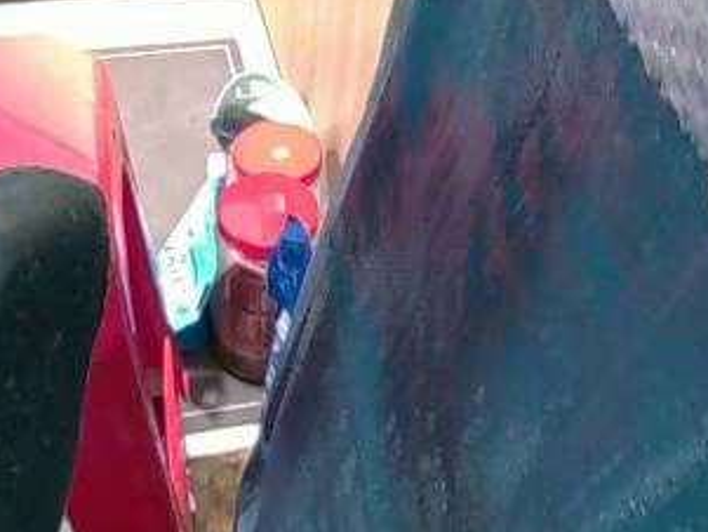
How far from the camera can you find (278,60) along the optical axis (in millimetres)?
1271

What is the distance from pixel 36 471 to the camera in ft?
0.24

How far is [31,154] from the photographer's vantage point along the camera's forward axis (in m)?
0.49

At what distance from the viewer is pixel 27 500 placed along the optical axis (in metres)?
0.07

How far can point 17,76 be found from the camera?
0.54 metres

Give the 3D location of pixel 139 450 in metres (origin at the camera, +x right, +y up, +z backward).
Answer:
(-0.118, -0.102, -0.526)

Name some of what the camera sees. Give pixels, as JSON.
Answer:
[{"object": "blue cover", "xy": [544, 396]}]

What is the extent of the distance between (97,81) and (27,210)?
19.65 inches

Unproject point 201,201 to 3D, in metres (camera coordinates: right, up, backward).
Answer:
(-0.155, 0.067, -0.958)

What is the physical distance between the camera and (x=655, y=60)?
7.20 inches

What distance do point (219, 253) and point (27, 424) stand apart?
2.783ft

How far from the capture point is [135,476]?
53.9 cm

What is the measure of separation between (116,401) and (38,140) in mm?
144

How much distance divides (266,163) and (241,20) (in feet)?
1.71

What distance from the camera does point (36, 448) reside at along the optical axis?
7.4 cm
